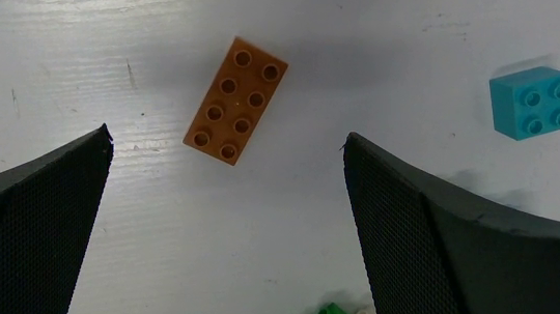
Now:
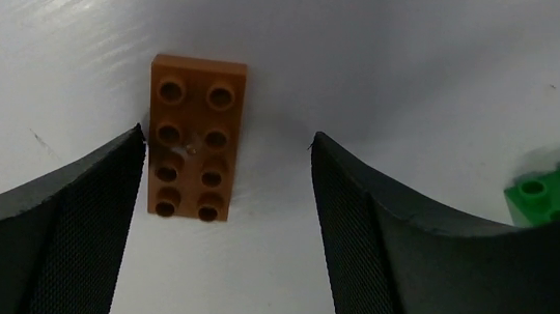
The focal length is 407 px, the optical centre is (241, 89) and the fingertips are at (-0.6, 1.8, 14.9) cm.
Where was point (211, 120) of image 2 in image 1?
[258, 85]
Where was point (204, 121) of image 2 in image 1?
[253, 85]
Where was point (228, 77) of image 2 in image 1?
[278, 63]
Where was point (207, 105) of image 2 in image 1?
[261, 74]
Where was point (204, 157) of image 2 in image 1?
[243, 109]
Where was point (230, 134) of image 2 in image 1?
[265, 100]
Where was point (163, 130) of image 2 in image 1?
[226, 82]
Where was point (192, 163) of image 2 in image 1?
[232, 111]
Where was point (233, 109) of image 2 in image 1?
[274, 84]
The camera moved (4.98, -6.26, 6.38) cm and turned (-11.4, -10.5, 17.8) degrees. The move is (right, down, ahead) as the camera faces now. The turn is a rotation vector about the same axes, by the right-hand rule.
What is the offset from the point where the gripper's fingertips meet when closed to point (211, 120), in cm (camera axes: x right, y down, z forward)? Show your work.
Match in image 1: (258, 85)
Lens distortion: small
Without the rotation = (258, 85) rotated by (11.4, 10.5, -17.8) degrees = (319, -14)
Parallax in y = -14 - 120 = -134 px
Pixels from centre = -14 - 89 = -103 px
Depth = (focal length · move down - pixels from centre · move ahead) / parallax = (407 · (-6.26) - (-103) · 6.38) / (-134) = (-2547.82 - (-657.14)) / (-134) = -1890.68 / (-134) = 14.1 cm
Right of the camera = (x - centre x) · depth / focal length = (211 - 241) · 14.1 / 407 = -1.0 cm
Down from the camera = (y - centre y) · depth / focal length = (120 - 89) · 14.1 / 407 = 1.1 cm
Offset = (right, down, depth) - fingertips = (-1.0, 1.1, 14.1) - (-0.6, 1.8, 14.9) = (-0.4, -0.7, -0.8) cm
If I closed now, would that point be between the fingertips? maybe
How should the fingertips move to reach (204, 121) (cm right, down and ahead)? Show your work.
Match in image 1: (253, 85)
Lens distortion: small
Without the rotation = (253, 85) rotated by (11.4, 10.5, -17.8) degrees = (314, -13)
Parallax in y = -13 - 121 = -134 px
Pixels from centre = -13 - 89 = -102 px
Depth = (focal length · move down - pixels from centre · move ahead) / parallax = (407 · (-6.26) - (-102) · 6.38) / (-134) = (-2547.82 - (-650.76)) / (-134) = -1897.06 / (-134) = 14.2 cm
Right of the camera = (x - centre x) · depth / focal length = (204 - 241) · 14.2 / 407 = -1.3 cm
Down from the camera = (y - centre y) · depth / focal length = (121 - 89) · 14.2 / 407 = 1.1 cm
Offset = (right, down, depth) - fingertips = (-1.3, 1.1, 14.2) - (-0.6, 1.8, 14.9) = (-0.7, -0.7, -0.7) cm
If I closed now, would that point be between the fingertips? yes
